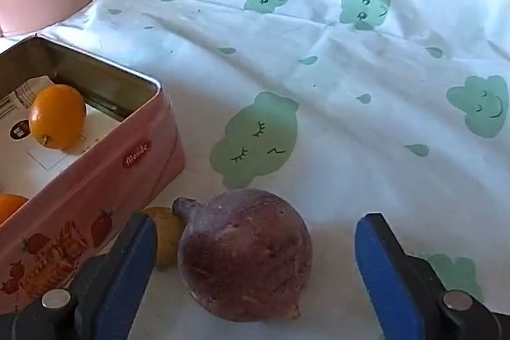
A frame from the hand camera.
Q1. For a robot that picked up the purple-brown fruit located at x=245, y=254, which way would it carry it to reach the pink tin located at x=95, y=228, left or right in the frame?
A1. left

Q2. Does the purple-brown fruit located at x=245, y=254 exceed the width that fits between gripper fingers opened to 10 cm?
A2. No.

